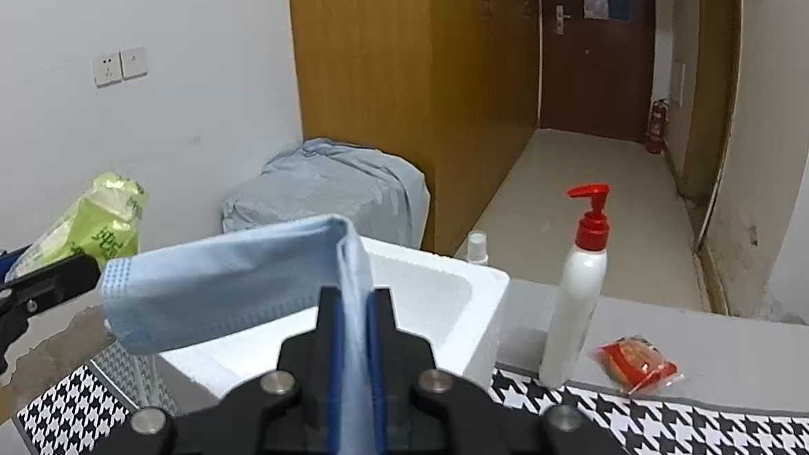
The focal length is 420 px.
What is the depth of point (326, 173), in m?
1.474
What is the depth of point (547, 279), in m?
1.619
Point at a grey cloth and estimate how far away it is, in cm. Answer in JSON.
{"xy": [381, 192], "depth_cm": 132.1}
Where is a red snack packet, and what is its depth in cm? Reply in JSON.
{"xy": [633, 363], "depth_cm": 31.3}
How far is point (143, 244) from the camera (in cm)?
116.6
